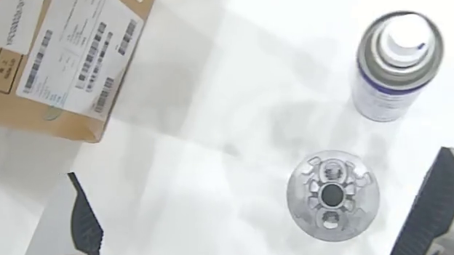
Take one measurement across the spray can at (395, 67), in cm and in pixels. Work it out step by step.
Actual span ≈ 4.2 cm
Opposite edges: (360, 39), (422, 88)
Span in pixels = sqrt((422 - 360)^2 + (88 - 39)^2) = 79 px
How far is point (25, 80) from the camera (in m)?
0.238
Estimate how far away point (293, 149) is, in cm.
29.3
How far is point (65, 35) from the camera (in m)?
0.253
